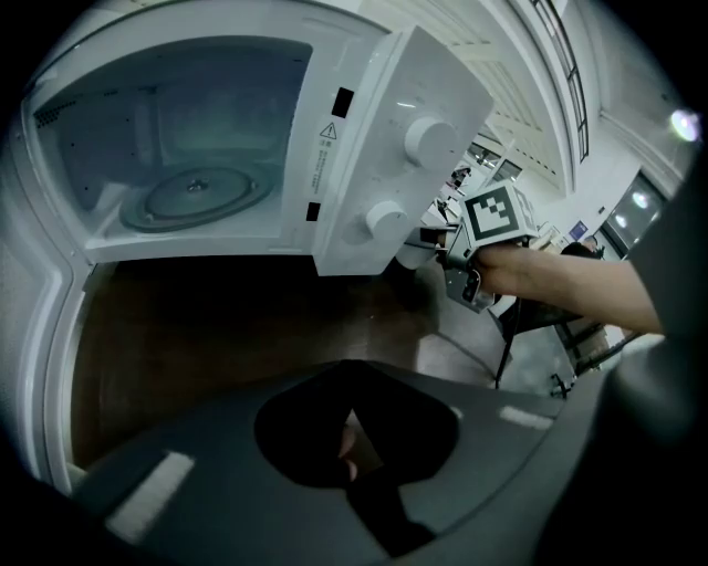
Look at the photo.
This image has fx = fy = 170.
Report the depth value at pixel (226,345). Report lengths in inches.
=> About 5 inches
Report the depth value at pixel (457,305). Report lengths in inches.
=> About 11 inches
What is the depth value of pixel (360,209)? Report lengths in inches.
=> About 5 inches
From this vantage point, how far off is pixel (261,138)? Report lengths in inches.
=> About 10 inches
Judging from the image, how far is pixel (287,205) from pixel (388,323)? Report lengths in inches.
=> About 7 inches
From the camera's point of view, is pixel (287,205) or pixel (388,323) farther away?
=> Pixel (388,323)
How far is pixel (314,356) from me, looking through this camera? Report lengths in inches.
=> About 6 inches
